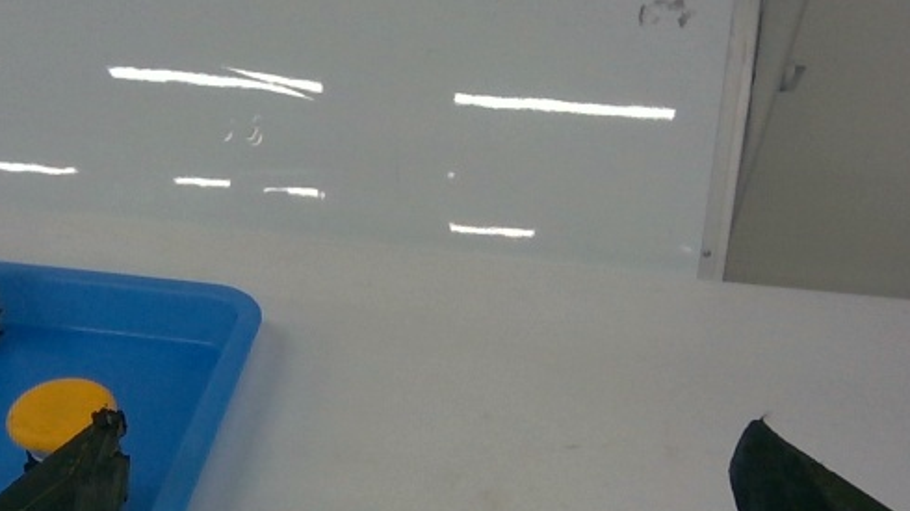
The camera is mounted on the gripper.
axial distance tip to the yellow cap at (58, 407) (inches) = 5.5
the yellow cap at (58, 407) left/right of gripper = left
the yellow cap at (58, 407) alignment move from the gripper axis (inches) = 5.0 to the left / 4.6 down
